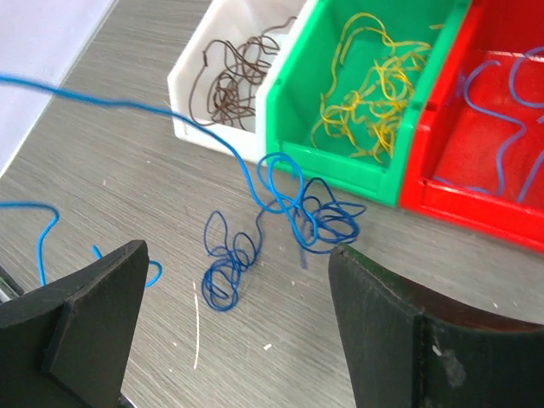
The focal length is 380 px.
Which is nearer the gripper, the glossy green plastic bin located at (408, 12) or the white plastic bin located at (240, 14)? -> The glossy green plastic bin, it's closer.
Checking: how far is the red bin located at (510, 169) from my camera right now? -> Approximately 28.1 centimeters.
Align with the red bin located at (510, 169): left or right? -> Right, judging by the image.
